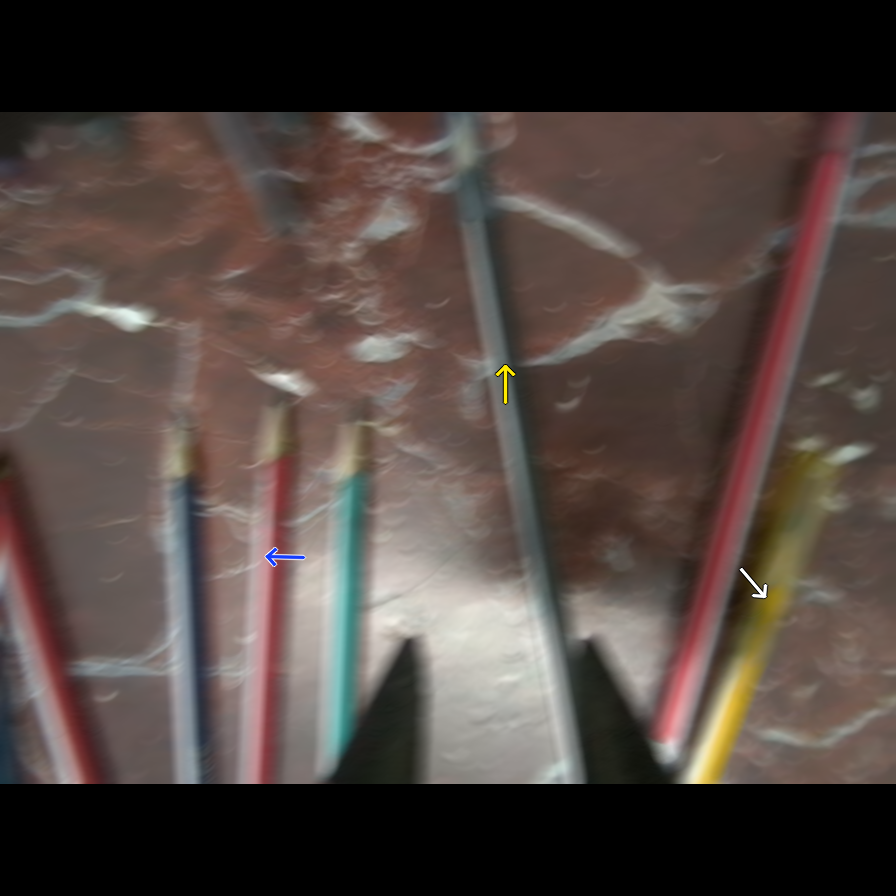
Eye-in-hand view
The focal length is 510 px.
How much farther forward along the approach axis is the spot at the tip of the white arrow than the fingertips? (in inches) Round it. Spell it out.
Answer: One inch.
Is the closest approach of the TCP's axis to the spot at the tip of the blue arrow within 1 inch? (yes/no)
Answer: No.
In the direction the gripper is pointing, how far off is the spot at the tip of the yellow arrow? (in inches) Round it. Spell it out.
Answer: Two inches.
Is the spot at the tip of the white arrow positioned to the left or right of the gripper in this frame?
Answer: Right.
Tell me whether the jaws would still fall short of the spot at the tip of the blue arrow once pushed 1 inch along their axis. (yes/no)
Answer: Yes.
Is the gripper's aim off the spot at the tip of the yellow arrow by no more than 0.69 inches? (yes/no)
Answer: No.
